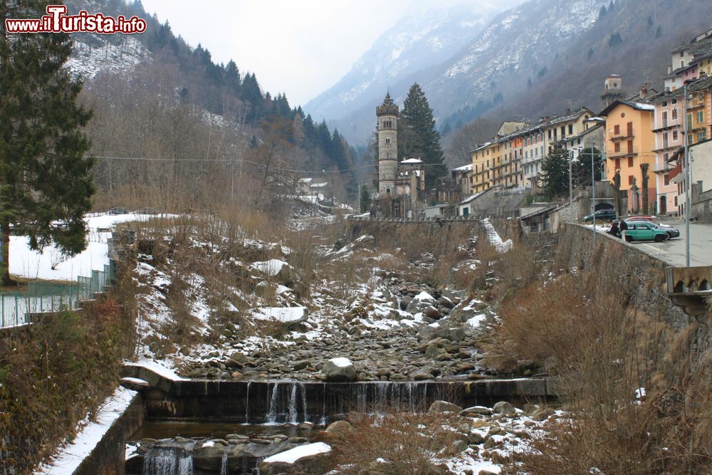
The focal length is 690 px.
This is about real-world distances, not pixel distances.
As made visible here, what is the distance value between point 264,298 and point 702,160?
108 feet

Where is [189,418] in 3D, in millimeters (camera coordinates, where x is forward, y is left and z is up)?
(26844, 6469, -7037)

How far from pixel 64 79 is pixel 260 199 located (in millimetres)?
45372

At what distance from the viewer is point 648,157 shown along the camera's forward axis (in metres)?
72.4

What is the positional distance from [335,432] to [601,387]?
27.6 feet

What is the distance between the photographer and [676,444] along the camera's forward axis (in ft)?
49.3

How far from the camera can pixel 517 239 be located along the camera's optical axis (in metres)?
67.5

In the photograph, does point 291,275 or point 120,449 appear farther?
point 291,275

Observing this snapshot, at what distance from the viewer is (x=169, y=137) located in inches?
2606

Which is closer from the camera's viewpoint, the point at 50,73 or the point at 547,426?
the point at 547,426

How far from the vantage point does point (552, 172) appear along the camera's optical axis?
75.4 meters

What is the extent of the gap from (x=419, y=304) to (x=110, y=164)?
2797cm

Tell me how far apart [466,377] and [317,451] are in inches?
430

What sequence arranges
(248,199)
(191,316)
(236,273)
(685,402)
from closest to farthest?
(685,402) → (191,316) → (236,273) → (248,199)

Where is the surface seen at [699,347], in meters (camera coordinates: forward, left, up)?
(19.14, -9.53, -3.04)

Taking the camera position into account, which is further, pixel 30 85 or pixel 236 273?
pixel 236 273

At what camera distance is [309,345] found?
39.6 m

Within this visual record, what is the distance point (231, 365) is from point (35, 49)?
627 inches

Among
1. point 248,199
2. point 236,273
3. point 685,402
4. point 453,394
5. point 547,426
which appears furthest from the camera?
point 248,199

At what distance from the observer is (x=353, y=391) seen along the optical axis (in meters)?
27.2

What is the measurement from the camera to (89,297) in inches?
1078

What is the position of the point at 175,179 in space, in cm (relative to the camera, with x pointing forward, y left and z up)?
(5272, 1379, 446)

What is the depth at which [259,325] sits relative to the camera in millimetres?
40438
